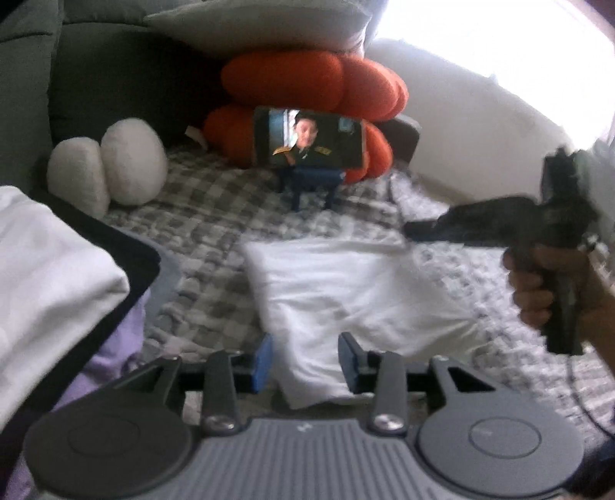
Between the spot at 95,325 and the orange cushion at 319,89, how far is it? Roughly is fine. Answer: approximately 422 mm
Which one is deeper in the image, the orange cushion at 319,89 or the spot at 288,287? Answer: the orange cushion at 319,89
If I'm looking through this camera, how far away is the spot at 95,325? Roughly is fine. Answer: approximately 124 mm
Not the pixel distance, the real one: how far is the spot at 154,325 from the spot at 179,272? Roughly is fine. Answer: approximately 49 mm
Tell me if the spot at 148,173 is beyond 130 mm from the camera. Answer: yes
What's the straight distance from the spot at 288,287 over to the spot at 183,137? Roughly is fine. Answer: approximately 430 mm
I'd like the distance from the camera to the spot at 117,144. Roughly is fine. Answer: approximately 246 mm
